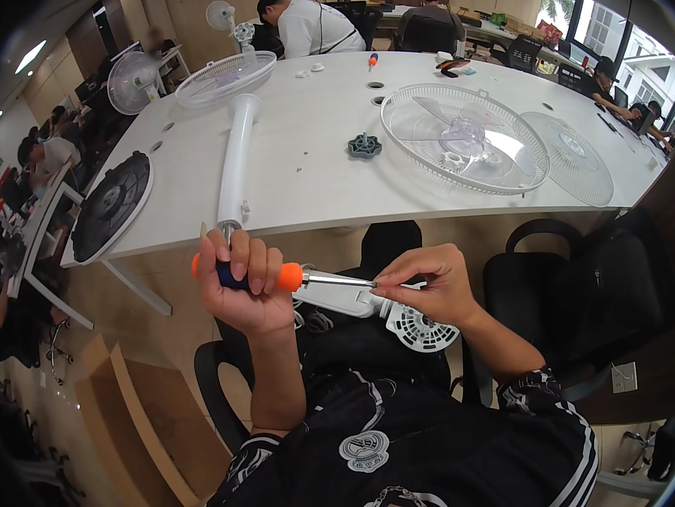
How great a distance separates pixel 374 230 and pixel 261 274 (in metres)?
1.00

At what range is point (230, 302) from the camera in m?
0.21

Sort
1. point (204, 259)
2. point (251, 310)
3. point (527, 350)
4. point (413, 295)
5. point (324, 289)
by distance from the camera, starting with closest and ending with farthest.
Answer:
point (204, 259) < point (251, 310) < point (413, 295) < point (527, 350) < point (324, 289)

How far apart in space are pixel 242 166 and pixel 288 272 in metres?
0.41

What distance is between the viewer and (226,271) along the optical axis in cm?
21.2

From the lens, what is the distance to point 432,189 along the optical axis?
51.6cm

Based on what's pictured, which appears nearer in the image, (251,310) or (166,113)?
(251,310)

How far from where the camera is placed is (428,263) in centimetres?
24.0

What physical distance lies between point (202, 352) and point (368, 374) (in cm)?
33.9

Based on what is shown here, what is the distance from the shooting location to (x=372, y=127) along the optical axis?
2.056ft

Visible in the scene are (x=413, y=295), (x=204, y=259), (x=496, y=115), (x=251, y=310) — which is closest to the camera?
(x=204, y=259)

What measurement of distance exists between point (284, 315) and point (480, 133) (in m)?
0.61

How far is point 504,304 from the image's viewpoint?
0.75m

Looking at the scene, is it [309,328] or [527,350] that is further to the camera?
[309,328]

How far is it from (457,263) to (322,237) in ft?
3.81

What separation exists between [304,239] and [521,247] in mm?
1027

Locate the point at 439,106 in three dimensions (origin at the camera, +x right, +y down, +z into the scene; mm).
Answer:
(303, -449, 653)

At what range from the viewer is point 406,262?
0.25 m

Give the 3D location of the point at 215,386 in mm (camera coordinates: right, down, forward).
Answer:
(-250, 265, 429)

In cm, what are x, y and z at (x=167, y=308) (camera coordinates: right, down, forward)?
(-93.8, 29.9, 118.2)

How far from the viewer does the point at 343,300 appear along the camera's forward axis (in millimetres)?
490

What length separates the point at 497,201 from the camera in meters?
0.48

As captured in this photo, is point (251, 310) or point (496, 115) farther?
point (496, 115)
